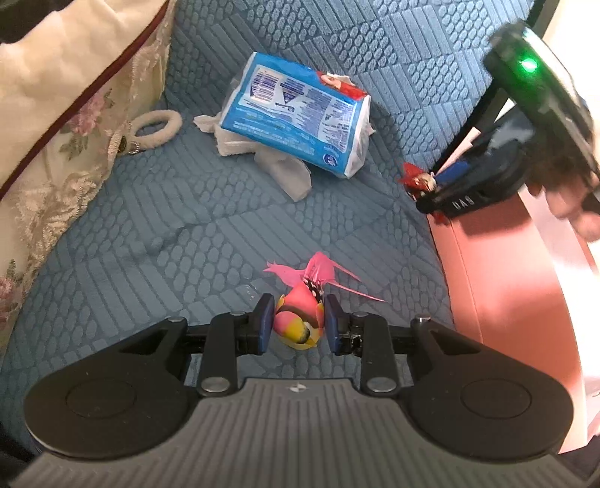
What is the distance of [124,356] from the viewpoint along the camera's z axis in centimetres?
6.2

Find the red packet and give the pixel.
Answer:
[414,180]

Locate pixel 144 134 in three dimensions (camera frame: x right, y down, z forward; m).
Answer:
(-0.166, -0.106, 0.252)

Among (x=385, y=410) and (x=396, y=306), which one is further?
(x=396, y=306)

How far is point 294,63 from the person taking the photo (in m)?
0.265

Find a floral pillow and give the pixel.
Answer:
[56, 112]

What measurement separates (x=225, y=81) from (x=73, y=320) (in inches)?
11.20

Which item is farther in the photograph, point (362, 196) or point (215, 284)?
point (362, 196)

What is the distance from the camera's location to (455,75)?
253 mm

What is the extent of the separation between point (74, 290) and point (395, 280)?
27.2 cm

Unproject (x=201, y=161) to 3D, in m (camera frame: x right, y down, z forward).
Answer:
(-0.098, -0.073, 0.259)

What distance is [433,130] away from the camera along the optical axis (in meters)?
0.309

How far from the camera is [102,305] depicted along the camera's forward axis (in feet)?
0.497

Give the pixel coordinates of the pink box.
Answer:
(506, 281)

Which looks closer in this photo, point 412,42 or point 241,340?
point 241,340

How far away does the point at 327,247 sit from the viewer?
0.819 feet

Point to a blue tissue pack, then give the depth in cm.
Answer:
[296,112], 27.5 cm

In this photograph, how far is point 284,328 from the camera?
0.126 m

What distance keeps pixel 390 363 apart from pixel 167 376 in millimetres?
59

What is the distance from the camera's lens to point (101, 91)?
0.162 m

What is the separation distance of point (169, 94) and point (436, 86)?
31.9 cm

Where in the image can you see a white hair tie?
(158, 129)

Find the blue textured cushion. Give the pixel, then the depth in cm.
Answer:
[187,243], 20.4 cm
